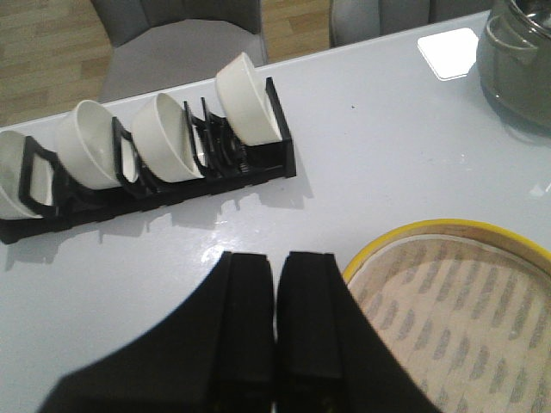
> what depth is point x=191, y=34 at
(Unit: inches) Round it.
50 inches.
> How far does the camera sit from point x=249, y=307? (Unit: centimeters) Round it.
9 centimeters.
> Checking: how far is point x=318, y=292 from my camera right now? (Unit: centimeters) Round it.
10 centimeters.
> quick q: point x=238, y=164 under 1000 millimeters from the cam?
Yes.
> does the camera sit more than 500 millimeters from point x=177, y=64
Yes.
